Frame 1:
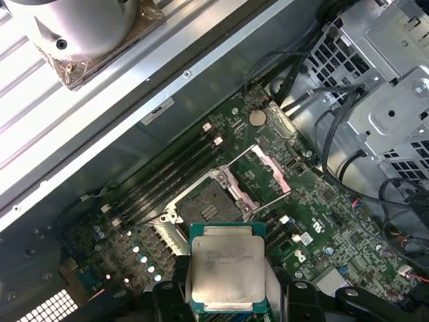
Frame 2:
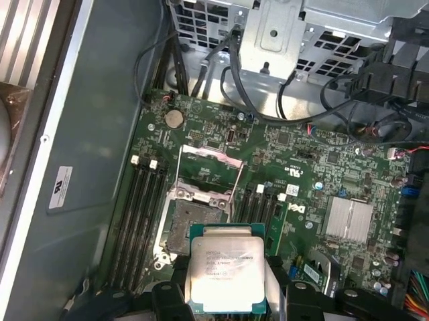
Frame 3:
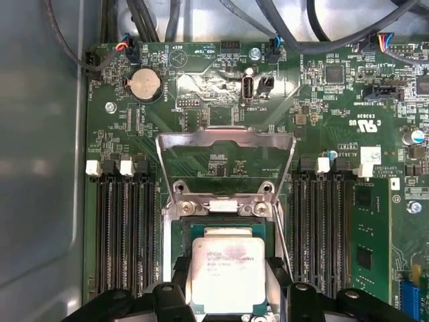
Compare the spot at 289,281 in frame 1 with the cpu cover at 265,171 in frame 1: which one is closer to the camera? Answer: The spot at 289,281 in frame 1.
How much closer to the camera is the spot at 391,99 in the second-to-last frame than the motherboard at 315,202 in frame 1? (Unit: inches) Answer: 3.2 in.
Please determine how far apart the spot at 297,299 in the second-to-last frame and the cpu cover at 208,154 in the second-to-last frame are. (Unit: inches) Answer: ~8.2 in.
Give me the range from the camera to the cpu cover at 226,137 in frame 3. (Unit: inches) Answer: ~6.8 in.
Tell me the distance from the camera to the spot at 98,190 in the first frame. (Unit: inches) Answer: ~11.4 in.
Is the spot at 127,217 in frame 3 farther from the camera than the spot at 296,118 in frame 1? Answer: No.
